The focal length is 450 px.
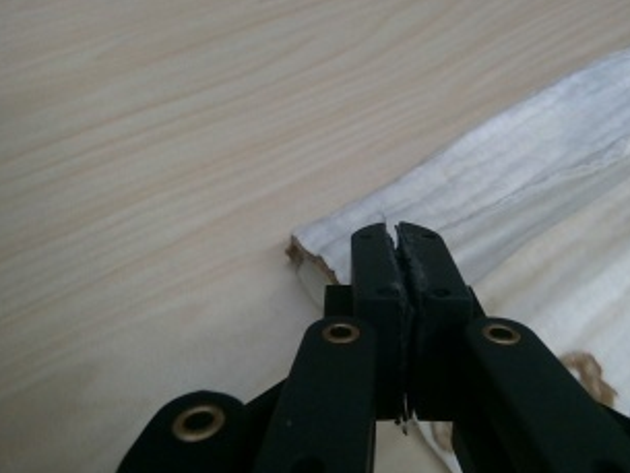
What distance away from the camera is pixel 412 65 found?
243mm

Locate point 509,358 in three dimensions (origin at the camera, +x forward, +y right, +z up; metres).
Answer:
(0.065, 0.029, -0.018)

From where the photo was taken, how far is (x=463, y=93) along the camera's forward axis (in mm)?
229

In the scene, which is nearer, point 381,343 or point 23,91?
point 381,343

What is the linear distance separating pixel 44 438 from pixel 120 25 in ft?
0.722

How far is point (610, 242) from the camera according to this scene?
0.179 m

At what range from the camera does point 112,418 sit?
5.94 inches

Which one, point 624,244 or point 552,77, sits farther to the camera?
point 552,77

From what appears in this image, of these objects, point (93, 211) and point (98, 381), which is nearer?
point (98, 381)

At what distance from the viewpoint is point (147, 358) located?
0.527 ft

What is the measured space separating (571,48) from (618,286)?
15.7cm

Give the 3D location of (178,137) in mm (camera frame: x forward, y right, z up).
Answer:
(216, -64, 47)

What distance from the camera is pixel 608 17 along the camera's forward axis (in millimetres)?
267

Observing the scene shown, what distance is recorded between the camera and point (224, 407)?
0.062 meters

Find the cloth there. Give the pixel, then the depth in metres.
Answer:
(463, 207), 0.189 metres

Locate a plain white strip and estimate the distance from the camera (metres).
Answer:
(577, 162), 0.200 metres

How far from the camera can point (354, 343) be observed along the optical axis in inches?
2.81

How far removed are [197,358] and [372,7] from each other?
23.0 cm

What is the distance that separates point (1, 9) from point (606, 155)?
341 mm
